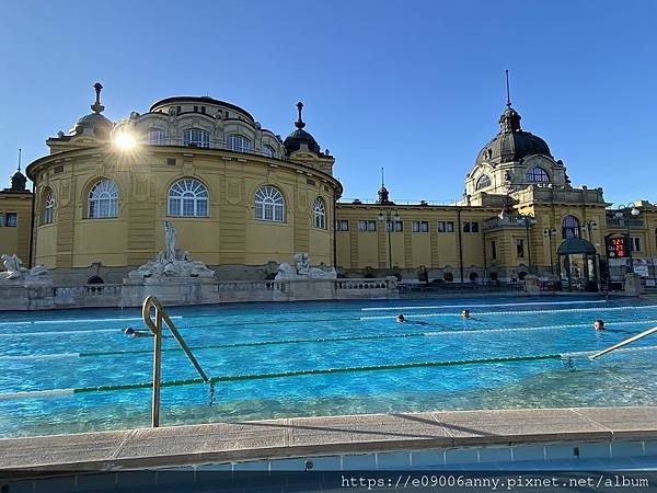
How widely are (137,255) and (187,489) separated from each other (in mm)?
24748

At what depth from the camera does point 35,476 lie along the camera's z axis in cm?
295

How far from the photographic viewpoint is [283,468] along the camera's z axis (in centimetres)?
316

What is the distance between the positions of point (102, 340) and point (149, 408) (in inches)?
255

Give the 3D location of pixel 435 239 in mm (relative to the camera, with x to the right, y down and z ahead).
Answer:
(12441, -829, 46594)

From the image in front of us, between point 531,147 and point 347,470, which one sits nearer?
point 347,470

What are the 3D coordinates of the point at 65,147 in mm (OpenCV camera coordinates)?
(-24575, -9248, 37312)

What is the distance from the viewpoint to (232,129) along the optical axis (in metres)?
33.7

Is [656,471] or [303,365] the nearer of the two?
[656,471]

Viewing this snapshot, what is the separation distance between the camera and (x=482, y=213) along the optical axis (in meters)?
47.8

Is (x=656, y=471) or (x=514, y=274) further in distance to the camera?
(x=514, y=274)

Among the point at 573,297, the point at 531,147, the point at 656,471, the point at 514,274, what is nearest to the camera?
the point at 656,471

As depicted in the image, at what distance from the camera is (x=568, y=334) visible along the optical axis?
1092 centimetres

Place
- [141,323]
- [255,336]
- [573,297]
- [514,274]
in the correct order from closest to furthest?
[255,336]
[141,323]
[573,297]
[514,274]

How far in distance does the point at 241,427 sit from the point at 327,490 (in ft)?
3.86

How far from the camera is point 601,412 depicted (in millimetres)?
3912

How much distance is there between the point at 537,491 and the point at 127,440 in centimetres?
329

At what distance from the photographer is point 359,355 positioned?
8.55 metres

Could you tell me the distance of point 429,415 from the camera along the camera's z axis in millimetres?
3941

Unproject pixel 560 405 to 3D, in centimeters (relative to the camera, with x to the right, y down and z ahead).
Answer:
(295, 203, 509)

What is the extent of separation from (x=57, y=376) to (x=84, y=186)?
22.8 m

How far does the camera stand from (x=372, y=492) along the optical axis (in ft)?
9.50

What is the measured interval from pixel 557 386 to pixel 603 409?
2.17 m
